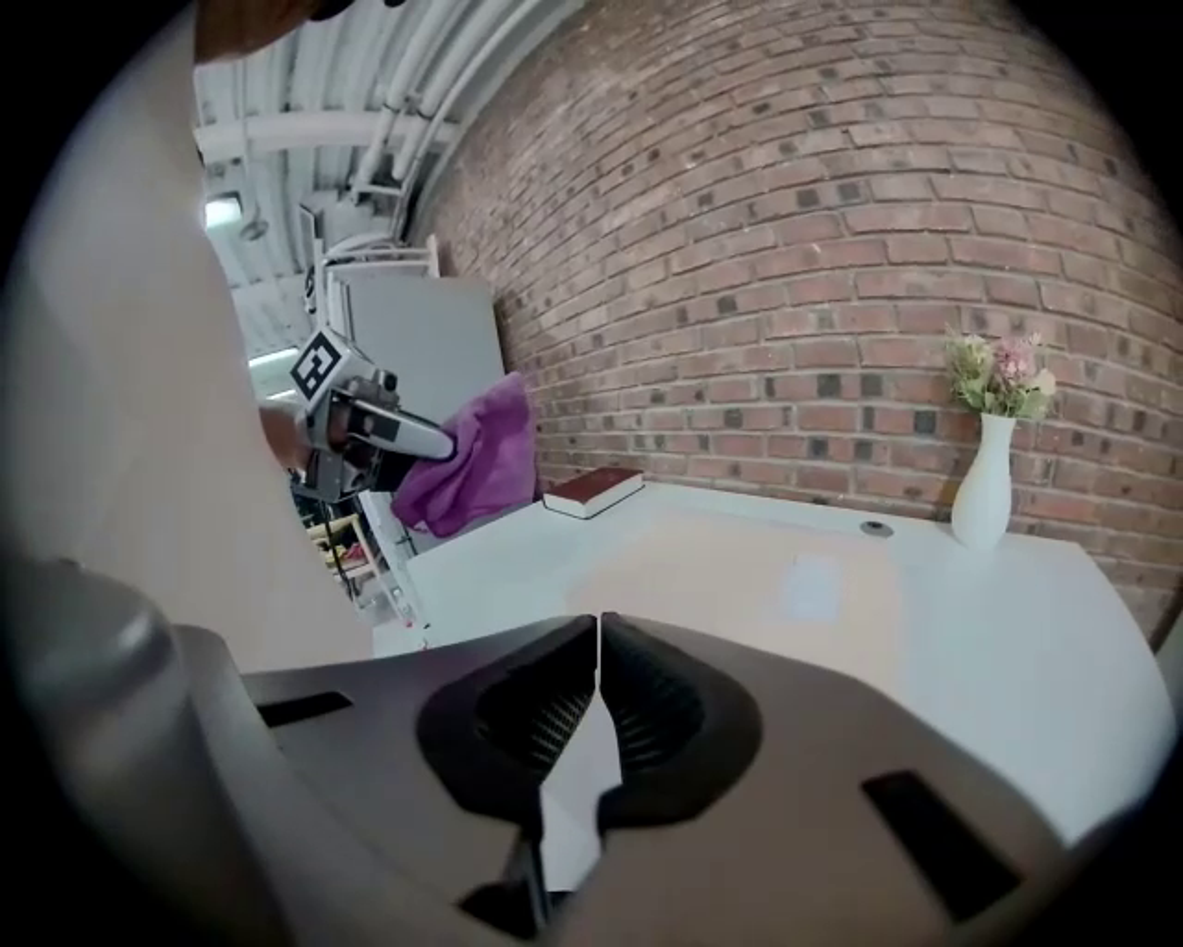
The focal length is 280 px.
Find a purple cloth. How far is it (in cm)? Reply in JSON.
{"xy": [487, 478], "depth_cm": 25.2}
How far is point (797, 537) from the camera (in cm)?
30.6
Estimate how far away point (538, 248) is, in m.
0.799
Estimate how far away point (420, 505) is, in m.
0.240
